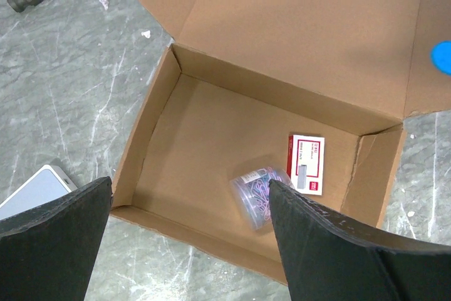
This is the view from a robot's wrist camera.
the cardboard seen at (268, 74) lateral displacement relative to the gripper:
Right 3.0 inches
the blue cap side relative to gripper (left/right):
Right
jaw tips to the blue cap forward along the approach axis:
3.0 inches
